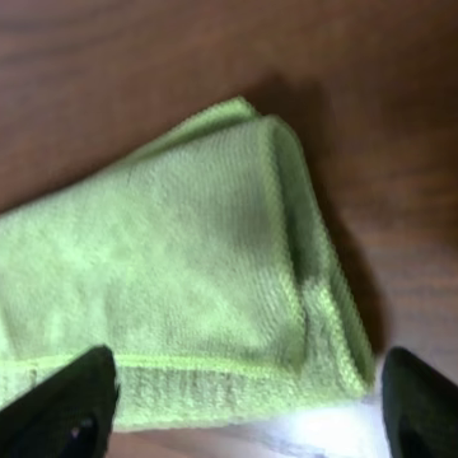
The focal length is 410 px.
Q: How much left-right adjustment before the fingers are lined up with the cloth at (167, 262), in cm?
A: With respect to the gripper tips, the lateral displacement of the cloth at (167, 262) is 2.7cm left.
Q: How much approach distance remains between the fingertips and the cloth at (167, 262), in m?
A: Looking down the gripper's axis, the fingertips are behind the cloth at (167, 262) by 0.055m.
